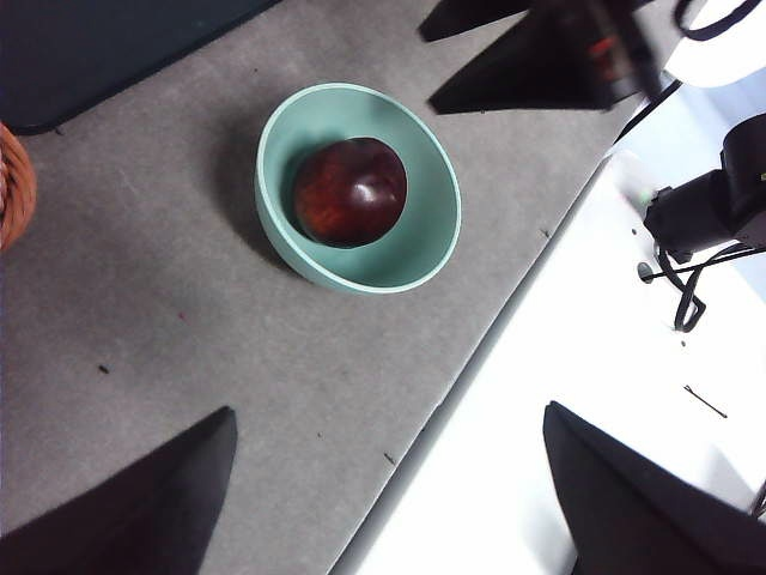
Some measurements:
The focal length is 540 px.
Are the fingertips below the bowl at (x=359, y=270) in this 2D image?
Yes.
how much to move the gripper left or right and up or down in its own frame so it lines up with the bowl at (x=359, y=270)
The sideways and vertical offset from the gripper's axis to the bowl at (x=359, y=270) is 2.1 cm to the left and 3.3 cm down.
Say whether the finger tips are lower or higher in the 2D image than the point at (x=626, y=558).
In the 2D image, the finger tips appear higher than the point at (x=626, y=558).
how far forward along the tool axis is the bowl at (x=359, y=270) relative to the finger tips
For the fingertips to be even with the bowl at (x=359, y=270), the arm must advance 20.5 cm.
